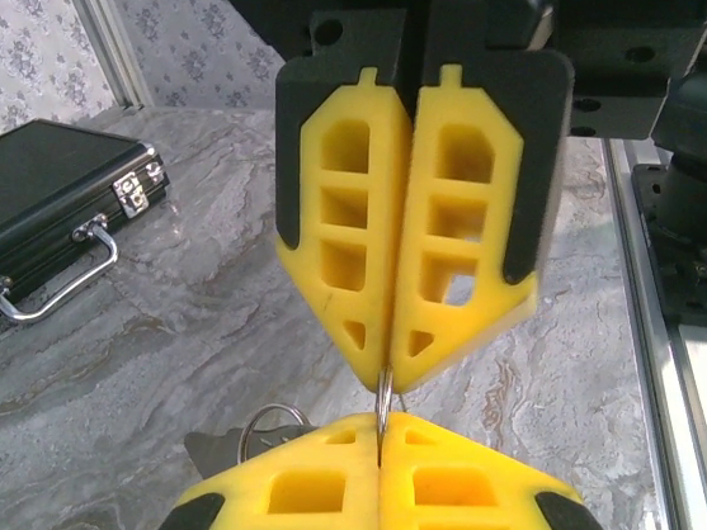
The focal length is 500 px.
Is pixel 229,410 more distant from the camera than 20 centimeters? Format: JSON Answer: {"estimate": true}
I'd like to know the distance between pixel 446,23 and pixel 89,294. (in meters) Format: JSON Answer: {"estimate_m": 0.425}
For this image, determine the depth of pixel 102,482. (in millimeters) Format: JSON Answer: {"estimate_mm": 296}
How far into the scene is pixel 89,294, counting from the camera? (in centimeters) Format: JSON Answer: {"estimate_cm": 42.9}
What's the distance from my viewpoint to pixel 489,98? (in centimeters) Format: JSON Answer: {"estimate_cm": 8.5}
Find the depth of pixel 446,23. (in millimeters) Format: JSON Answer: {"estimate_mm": 86}
